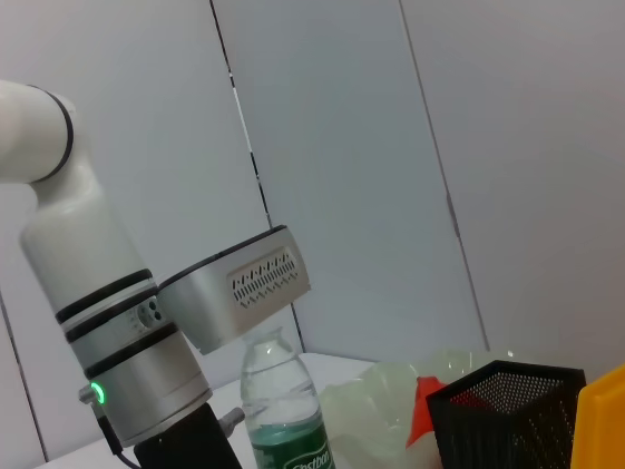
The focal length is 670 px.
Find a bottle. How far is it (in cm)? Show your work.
Pixel: (281, 401)
Opposite edges: (245, 411), (317, 394)
Size in pixels = sqrt((317 - 245)**2 + (411 - 394)**2) = 74 px
Actual size ~ 5.6 cm
Distance from the camera = focal length * actual size / size in pixels = 670 * 5.6 / 74 = 50.7 cm
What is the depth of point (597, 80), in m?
0.562
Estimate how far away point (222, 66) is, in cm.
105.9
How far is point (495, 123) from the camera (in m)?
0.658
